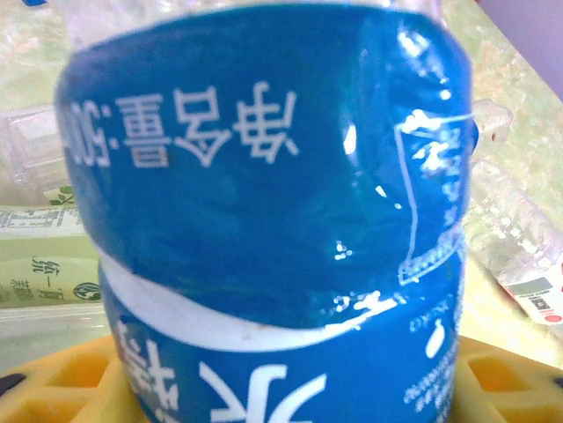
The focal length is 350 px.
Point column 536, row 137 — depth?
0.458m
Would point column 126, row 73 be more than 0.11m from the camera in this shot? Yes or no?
no
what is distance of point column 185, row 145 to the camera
0.047m
